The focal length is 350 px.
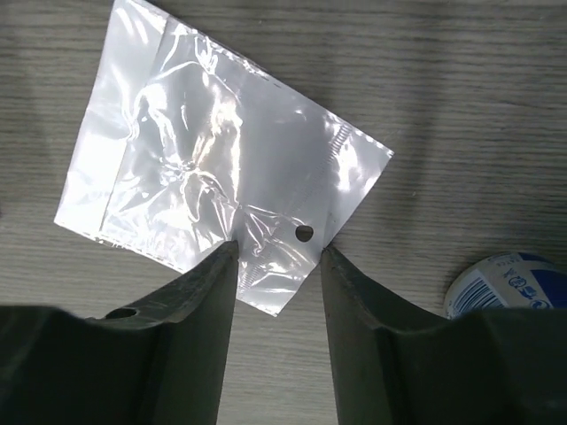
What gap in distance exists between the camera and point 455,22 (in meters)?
0.114

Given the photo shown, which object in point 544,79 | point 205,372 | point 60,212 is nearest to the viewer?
point 205,372

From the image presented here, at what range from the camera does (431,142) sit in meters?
0.130

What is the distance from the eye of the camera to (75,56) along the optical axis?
0.403 feet

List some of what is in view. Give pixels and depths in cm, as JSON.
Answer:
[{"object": "plastic bag", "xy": [213, 168], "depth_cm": 13.6}, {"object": "round label", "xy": [500, 282], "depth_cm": 12.9}]

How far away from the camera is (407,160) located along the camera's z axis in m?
0.133

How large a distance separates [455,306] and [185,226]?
0.117m

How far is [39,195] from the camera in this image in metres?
0.146

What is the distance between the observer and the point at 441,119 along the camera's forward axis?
12.6cm

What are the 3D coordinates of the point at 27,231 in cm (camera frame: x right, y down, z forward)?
(-11.5, 0.9, 15.3)

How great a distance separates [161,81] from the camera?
12.4 cm

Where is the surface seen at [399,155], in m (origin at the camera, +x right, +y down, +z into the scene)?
(0.044, -0.022, 0.132)

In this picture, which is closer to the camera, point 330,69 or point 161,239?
point 330,69

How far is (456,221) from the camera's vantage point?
0.466 ft

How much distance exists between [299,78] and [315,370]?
0.466 ft

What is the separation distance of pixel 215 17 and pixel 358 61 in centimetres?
5.1

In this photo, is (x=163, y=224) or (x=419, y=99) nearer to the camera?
(x=419, y=99)

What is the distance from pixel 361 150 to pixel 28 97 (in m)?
0.127
